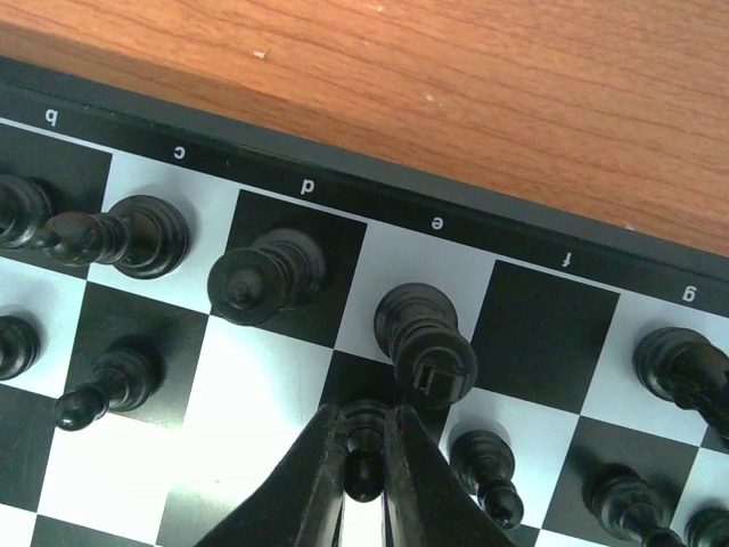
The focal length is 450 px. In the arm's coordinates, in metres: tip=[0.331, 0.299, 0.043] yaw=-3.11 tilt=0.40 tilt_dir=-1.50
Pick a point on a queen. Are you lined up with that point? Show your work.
Queen: at (263, 275)
Where the gripper would land: (371, 414)
Error right in the picture ≈ -0.016 m
Error up in the picture ≈ 0.035 m
Picture right, in the arm's axes = (cos(yaw), sin(yaw)) = (cos(-3.11), sin(-3.11)) = (-1.000, -0.032)
Picture up, in the arm's axes = (-sin(yaw), cos(yaw)) = (0.032, -1.000)
Move = error right × picture right + error up × picture up = -0.016 × (-1.000, -0.032) + 0.035 × (0.032, -1.000) = (0.017, -0.034) m
New position = tip + move = (0.331, 0.299) + (0.017, -0.034) = (0.348, 0.265) m
Length of the move = √(0.017² + (-0.034)²) = 0.038 m
Lined up (within 0.02 m)? 0.038 ≥ 0.02, so no
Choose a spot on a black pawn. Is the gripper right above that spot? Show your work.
Black pawn: at (362, 435)
Where the gripper would land: (371, 414)
Error right in the picture ≈ -0.002 m
Error up in the picture ≈ -0.004 m
Picture right, in the arm's axes = (cos(yaw), sin(yaw)) = (cos(-3.11), sin(-3.11)) = (-1.000, -0.032)
Picture up, in the arm's axes = (-sin(yaw), cos(yaw)) = (0.032, -1.000)
Move = error right × picture right + error up × picture up = -0.002 × (-1.000, -0.032) + (-0.004) × (0.032, -1.000) = (0.002, 0.004) m
New position = tip + move = (0.331, 0.299) + (0.002, 0.004) = (0.333, 0.303) m
Length of the move = √(0.002² + 0.004²) = 0.004 m
Lined up (within 0.02 m)? 0.004 < 0.02, so yes
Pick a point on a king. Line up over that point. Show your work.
King: at (427, 343)
Where the gripper would land: (371, 414)
Error right in the picture ≈ 0.009 m
Error up in the picture ≈ 0.024 m
Picture right, in the arm's axes = (cos(yaw), sin(yaw)) = (cos(-3.11), sin(-3.11)) = (-1.000, -0.032)
Picture up, in the arm's axes = (-sin(yaw), cos(yaw)) = (0.032, -1.000)
Move = error right × picture right + error up × picture up = 0.009 × (-1.000, -0.032) + 0.024 × (0.032, -1.000) = (-0.008, -0.024) m
New position = tip + move = (0.331, 0.299) + (-0.008, -0.024) = (0.323, 0.275) m
Length of the move = √((-0.008)² + (-0.024)²) = 0.025 m
Lined up before the move (within 0.02 m)? 0.025 ≥ 0.02, so no
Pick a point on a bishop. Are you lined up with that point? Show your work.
Bishop: at (129, 234)
Where the gripper would land: (371, 414)
Error right in the picture ≈ -0.049 m
Error up in the picture ≈ 0.042 m
Picture right, in the arm's axes = (cos(yaw), sin(yaw)) = (cos(-3.11), sin(-3.11)) = (-1.000, -0.032)
Picture up, in the arm's axes = (-sin(yaw), cos(yaw)) = (0.032, -1.000)
Move = error right × picture right + error up × picture up = -0.049 × (-1.000, -0.032) + 0.042 × (0.032, -1.000) = (0.050, -0.040) m
New position = tip + move = (0.331, 0.299) + (0.050, -0.040) = (0.381, 0.259) m
Length of the move = √(0.050² + (-0.040)²) = 0.064 m
Lined up (within 0.02 m)? 0.064 ≥ 0.02, so no
